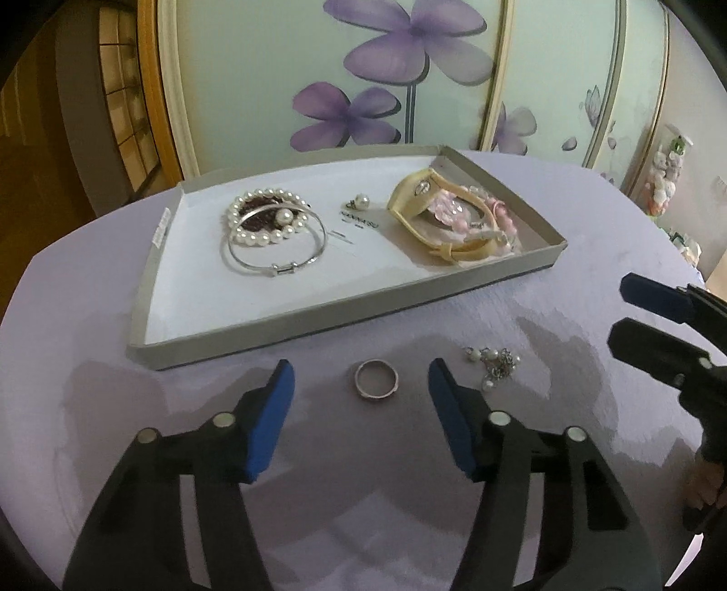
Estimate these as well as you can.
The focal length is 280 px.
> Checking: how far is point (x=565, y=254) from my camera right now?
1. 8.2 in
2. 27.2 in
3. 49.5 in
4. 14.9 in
1
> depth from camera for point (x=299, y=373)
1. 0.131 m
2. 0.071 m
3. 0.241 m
1
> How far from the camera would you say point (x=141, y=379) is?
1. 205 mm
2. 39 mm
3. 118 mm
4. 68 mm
3
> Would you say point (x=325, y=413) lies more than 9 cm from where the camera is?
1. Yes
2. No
1
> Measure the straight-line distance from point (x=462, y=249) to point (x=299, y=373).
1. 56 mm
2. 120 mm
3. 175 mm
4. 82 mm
2
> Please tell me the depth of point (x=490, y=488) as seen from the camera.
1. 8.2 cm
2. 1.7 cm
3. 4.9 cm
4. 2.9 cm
3
